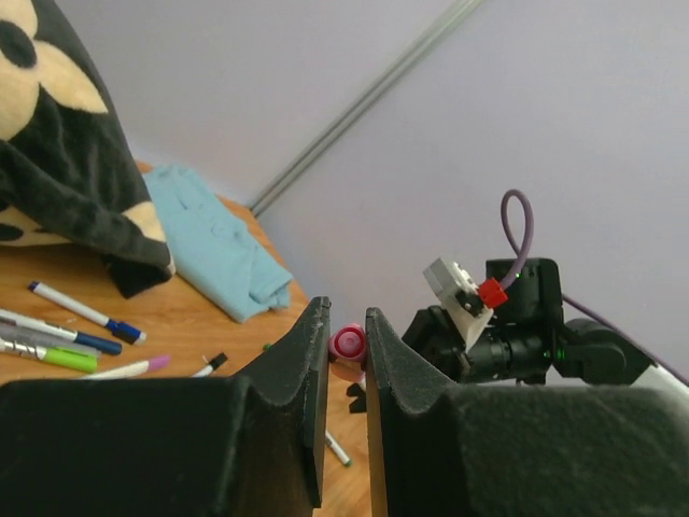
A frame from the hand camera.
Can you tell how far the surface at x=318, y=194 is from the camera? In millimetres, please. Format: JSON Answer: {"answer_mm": 984}
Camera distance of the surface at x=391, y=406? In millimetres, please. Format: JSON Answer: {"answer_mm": 63}
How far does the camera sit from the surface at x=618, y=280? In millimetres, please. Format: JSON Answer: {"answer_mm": 714}
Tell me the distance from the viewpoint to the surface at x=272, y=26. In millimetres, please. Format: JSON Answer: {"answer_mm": 690}
